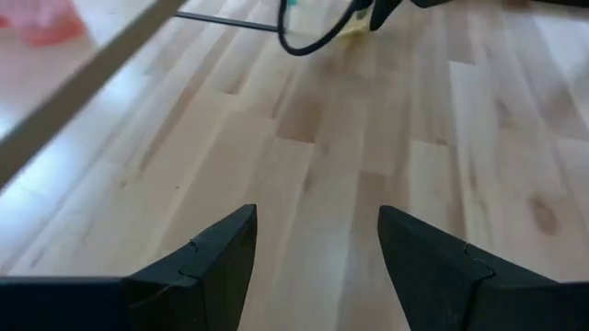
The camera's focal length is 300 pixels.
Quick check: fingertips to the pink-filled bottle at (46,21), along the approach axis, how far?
around 3.2 centimeters

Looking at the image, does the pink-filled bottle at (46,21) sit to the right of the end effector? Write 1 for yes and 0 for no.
0

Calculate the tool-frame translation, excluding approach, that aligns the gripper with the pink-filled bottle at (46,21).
10.8 centimeters left; 7.0 centimeters up

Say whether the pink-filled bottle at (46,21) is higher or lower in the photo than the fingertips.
higher

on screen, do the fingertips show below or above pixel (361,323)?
above

